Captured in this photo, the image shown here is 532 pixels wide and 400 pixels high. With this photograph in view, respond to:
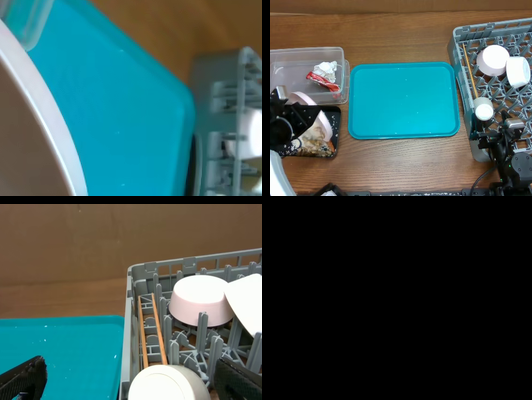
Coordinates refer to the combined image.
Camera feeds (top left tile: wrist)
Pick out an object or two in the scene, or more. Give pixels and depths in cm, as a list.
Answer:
- large teal tray (105, 105): 43.0 cm

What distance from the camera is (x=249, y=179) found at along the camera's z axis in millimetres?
681

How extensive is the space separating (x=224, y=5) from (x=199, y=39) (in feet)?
0.417

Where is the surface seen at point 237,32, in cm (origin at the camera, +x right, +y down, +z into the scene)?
(26.8, -16.7, 83.3)

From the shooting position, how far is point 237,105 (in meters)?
0.576

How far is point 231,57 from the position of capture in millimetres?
612

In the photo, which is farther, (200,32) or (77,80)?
(200,32)

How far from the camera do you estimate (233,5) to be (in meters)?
0.741

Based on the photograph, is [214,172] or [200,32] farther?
[200,32]

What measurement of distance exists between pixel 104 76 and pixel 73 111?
0.079m

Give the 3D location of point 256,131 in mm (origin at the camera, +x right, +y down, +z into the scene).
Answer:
(245, 68, 640)

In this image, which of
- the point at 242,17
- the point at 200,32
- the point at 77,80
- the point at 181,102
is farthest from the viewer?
the point at 242,17

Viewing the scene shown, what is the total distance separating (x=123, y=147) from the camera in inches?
17.92

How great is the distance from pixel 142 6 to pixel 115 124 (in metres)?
0.210

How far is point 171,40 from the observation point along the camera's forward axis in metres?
0.592

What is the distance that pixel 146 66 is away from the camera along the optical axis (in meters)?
0.513

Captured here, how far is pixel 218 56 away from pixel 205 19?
0.408 feet

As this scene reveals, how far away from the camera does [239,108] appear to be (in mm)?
573
